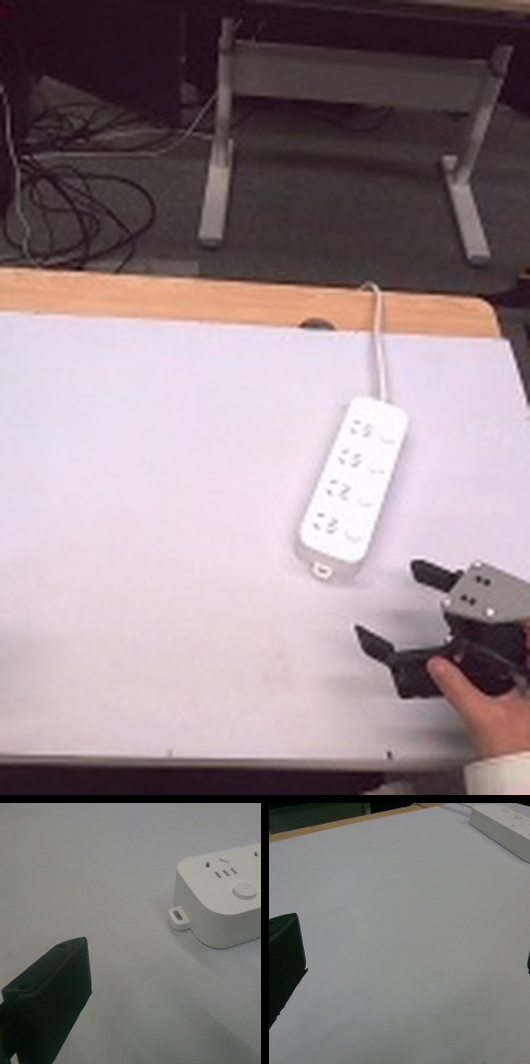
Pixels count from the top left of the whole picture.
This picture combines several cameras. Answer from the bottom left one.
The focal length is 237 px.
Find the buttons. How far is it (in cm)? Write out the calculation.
Pixel: (246, 891)
Opposite edges: (233, 891), (256, 891)
Size in pixels = 256 − 233 = 23 px
Physical size ≈ 1.4 cm
Distance from the camera = focal length × physical size / size in pixels = 237 × 1.4 / 23 = 14.4 cm
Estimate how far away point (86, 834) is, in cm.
27.3
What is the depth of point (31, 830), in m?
0.28
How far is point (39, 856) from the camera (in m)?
0.24
